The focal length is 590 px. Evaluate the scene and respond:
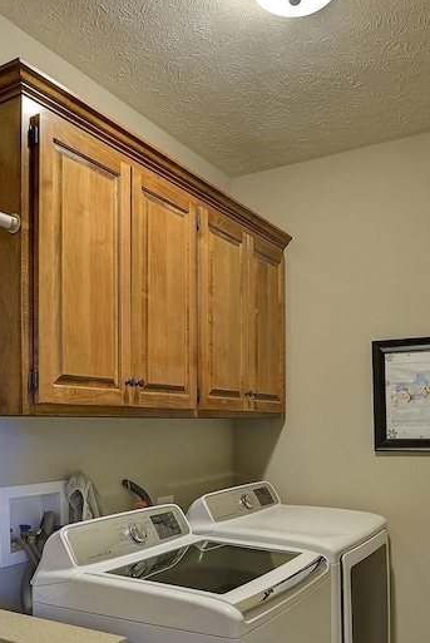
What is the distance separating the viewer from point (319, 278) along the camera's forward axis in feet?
9.59

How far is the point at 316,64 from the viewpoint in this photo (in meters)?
2.24

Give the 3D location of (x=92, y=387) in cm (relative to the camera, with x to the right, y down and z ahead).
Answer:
(-36, 20, 174)

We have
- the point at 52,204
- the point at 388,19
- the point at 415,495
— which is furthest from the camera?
the point at 415,495

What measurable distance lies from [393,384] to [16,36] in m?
1.91

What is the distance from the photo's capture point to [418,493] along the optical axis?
2.48m

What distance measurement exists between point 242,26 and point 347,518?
6.00 feet

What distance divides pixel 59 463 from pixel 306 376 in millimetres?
1339

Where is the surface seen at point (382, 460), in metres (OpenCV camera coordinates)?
(0.77, 0.64, 2.59)

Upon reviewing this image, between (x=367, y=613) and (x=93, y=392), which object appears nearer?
(x=93, y=392)

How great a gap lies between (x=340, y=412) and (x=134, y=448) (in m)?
1.01

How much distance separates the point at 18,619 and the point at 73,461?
2.25ft

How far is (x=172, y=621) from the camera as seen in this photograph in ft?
4.39

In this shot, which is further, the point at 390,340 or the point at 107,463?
the point at 390,340

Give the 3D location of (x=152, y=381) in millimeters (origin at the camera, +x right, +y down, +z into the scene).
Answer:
(-211, 212, 2000)

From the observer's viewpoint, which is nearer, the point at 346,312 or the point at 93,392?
the point at 93,392

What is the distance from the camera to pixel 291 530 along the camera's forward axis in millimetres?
2130

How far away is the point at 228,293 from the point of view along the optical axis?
2.53m

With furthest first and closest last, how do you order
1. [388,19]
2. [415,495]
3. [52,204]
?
[415,495] > [388,19] > [52,204]

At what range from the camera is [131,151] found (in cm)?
203

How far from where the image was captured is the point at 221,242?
252cm

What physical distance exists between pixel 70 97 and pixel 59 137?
0.38ft

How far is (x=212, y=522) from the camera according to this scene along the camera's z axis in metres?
2.24
